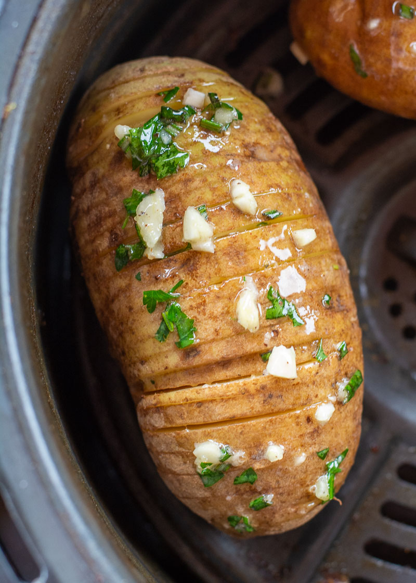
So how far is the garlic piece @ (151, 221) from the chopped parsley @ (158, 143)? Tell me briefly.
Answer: Straight line: 0.8in.
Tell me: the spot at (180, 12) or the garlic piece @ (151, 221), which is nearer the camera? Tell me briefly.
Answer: The garlic piece @ (151, 221) is the nearer one.
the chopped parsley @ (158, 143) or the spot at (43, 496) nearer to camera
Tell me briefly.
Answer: It's the spot at (43, 496).
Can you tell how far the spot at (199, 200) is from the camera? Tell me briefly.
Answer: Maybe 7.6in.
